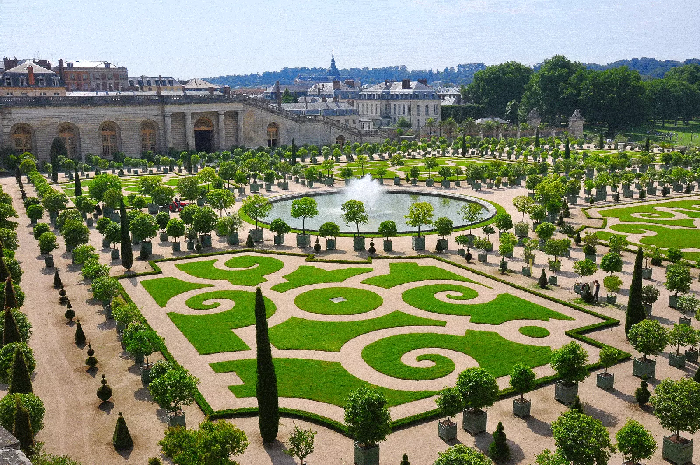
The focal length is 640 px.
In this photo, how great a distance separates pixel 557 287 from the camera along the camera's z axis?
41969 mm

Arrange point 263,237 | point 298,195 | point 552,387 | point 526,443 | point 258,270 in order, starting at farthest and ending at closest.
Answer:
1. point 298,195
2. point 263,237
3. point 258,270
4. point 552,387
5. point 526,443

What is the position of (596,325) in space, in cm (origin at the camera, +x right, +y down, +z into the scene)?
(1341, 506, 3497)

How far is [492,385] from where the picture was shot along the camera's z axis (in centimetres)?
2486

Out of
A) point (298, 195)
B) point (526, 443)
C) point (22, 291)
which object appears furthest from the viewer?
point (298, 195)

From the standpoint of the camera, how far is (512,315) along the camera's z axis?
36.8 metres

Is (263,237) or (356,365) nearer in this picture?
(356,365)

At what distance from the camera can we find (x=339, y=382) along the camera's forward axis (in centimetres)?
2902

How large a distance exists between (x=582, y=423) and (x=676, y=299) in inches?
812

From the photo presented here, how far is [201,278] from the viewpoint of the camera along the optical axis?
44.8 meters

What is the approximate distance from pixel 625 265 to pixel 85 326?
3659 centimetres

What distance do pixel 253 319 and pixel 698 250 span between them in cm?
3570

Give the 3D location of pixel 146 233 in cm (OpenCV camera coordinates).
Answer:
(-1603, 9, 5069)

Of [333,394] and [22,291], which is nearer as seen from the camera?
[333,394]

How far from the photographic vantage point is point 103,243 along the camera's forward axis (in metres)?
53.2

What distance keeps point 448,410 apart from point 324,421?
501 centimetres

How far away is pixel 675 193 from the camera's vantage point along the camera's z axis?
76.9 m

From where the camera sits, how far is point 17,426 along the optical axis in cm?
2130

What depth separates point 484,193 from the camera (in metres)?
76.1

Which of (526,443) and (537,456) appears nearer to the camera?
(537,456)

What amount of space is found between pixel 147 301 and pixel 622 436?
28.5m

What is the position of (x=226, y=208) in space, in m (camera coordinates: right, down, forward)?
(-11.93, -2.30, 62.03)

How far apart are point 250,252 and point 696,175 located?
57.7m
